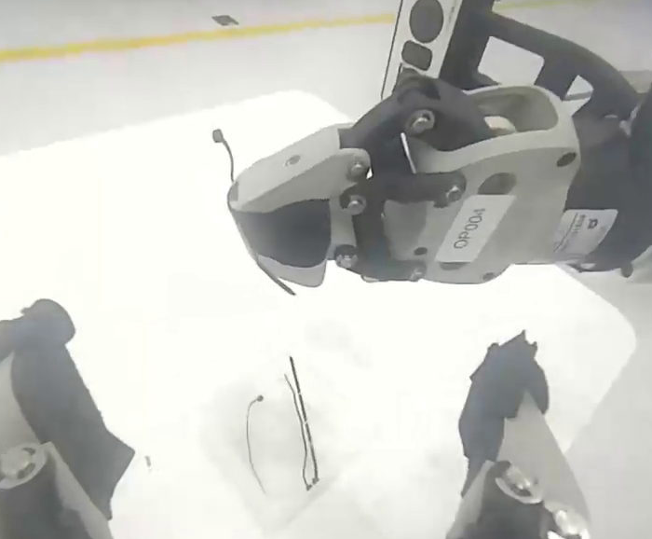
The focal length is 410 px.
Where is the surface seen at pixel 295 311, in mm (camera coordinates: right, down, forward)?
(-32, 44, 398)

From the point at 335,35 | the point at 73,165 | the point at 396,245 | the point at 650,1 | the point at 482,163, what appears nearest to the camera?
the point at 482,163

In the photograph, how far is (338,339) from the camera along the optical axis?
1.274ft

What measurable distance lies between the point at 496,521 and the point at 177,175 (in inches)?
19.32

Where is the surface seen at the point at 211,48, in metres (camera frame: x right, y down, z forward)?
(-0.603, -1.095, 2.265)

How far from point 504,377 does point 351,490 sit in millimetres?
235

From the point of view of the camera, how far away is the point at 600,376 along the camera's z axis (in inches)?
17.28

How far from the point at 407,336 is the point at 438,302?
65 mm

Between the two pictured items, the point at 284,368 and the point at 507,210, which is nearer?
the point at 507,210

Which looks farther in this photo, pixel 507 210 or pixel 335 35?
pixel 335 35

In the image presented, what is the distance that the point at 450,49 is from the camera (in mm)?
220

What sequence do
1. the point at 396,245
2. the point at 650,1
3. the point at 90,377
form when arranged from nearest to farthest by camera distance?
the point at 396,245 < the point at 90,377 < the point at 650,1

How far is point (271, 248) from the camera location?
6.44 inches

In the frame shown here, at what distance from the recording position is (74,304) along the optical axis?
33.9cm

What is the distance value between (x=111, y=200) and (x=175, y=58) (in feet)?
6.460

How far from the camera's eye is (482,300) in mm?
474

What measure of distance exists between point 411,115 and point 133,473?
0.903ft

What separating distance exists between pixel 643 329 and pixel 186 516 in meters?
1.795

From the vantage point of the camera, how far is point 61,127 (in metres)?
1.572

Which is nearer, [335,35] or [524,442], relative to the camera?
[524,442]

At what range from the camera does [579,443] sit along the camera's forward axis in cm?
117.2

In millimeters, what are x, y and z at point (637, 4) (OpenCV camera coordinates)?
(2833, -2369, 4629)

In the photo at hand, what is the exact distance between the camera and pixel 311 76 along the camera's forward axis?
2329mm
